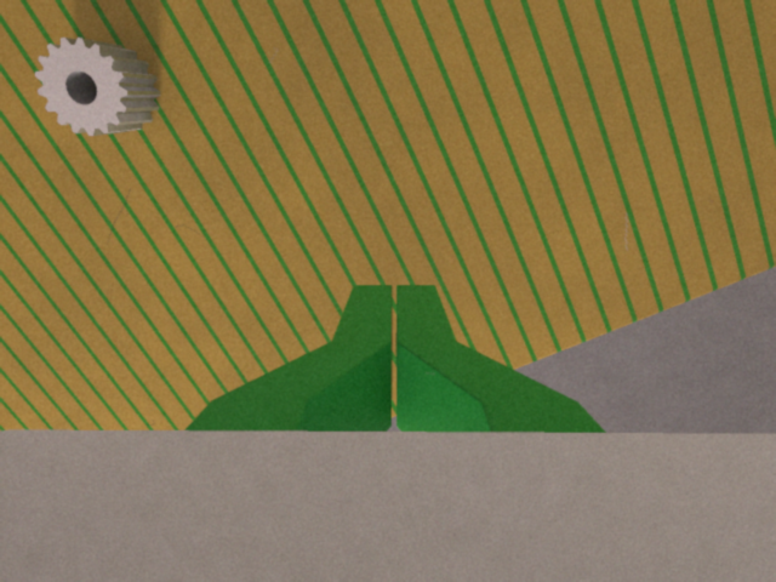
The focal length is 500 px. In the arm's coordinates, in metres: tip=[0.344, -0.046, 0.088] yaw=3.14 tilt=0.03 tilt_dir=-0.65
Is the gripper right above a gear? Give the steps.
Gear: at (113, 80)
Where the gripper would land: (398, 245)
Error right in the image: about -0.088 m
Error up in the image: about 0.059 m
Image right, in the arm's axes = (cos(yaw), sin(yaw)) = (cos(3.14), sin(3.14)) = (-1.000, 0.002)
Image up, in the arm's axes = (-sin(yaw), cos(yaw)) = (-0.002, -1.000)
Move = error right * image right + error up * image up = -0.088 * (-1.000, 0.002) + 0.059 * (-0.002, -1.000) = (0.088, -0.059) m
New position = tip + move = (0.344, -0.046) + (0.088, -0.059) = (0.432, -0.105) m
Length of the move = sqrt(0.088^2 + (-0.059)^2) = 0.106 m
Lined up (within 0.02 m)? 0.106 >= 0.02, so no
